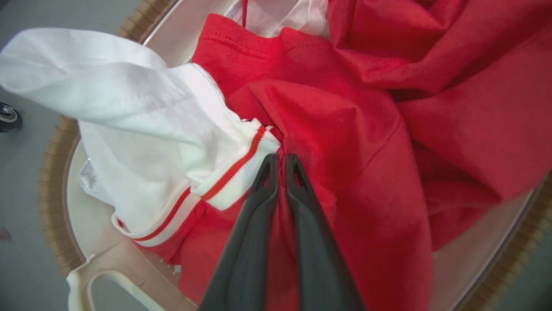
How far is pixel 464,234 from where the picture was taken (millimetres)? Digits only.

132

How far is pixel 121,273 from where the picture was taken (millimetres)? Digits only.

119

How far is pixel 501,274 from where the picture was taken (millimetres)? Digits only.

105

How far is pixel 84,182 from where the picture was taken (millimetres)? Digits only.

113

